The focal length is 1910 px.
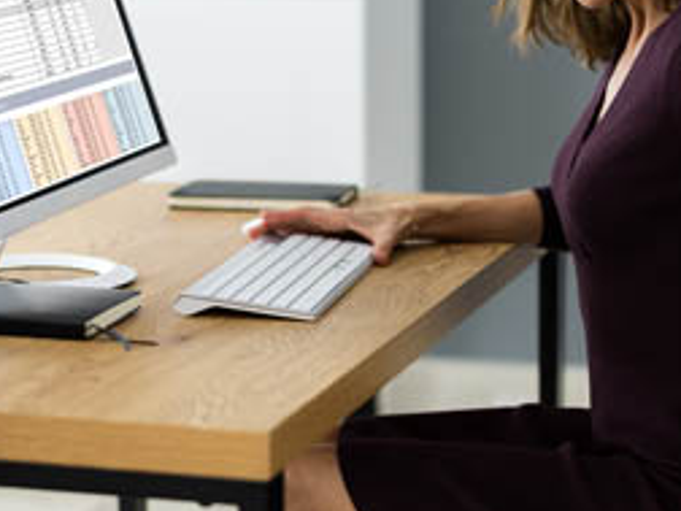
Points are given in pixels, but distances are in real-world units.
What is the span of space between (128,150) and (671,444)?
2.56ft

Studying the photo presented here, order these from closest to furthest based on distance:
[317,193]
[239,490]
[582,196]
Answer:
1. [239,490]
2. [582,196]
3. [317,193]

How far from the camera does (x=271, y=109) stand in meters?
3.65

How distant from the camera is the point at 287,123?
12.0ft

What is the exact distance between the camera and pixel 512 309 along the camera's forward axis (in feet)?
13.4

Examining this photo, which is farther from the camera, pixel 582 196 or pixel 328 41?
pixel 328 41

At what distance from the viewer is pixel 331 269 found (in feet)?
6.85

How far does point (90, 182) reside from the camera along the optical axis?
7.02ft

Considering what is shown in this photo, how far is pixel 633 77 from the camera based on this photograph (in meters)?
1.82

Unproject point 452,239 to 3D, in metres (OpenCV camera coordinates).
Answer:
(0.14, -0.02, 2.31)

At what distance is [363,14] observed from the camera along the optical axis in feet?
11.7

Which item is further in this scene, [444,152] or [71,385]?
[444,152]

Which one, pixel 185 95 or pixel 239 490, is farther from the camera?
pixel 185 95

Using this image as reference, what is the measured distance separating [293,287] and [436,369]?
2.15 metres

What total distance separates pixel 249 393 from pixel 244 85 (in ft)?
6.96

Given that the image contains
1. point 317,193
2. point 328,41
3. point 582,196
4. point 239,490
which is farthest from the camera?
point 328,41

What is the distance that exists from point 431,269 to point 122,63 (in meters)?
0.45

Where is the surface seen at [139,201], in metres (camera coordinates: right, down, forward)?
(-0.28, -0.07, 2.62)

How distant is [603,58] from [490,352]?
6.58ft

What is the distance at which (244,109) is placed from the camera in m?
3.66

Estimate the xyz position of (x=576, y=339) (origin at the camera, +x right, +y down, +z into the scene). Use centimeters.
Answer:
(50, 18, 407)

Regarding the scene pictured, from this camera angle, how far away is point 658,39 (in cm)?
180

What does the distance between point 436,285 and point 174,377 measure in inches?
19.3
